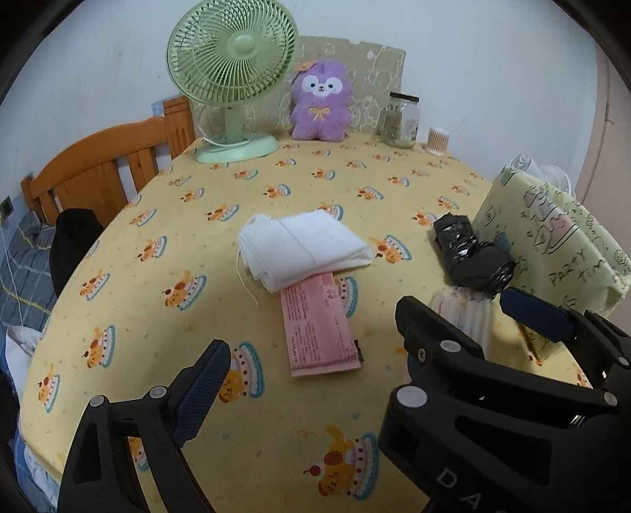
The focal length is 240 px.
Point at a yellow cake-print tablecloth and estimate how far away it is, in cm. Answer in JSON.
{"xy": [166, 221], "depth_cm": 24.0}
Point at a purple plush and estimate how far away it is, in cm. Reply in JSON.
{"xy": [320, 101], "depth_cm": 43.1}
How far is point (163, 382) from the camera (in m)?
0.117
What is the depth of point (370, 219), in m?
0.251
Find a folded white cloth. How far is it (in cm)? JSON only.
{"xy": [304, 247], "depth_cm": 16.8}
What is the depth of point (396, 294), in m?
0.178
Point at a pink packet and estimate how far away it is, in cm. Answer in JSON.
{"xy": [318, 328], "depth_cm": 14.4}
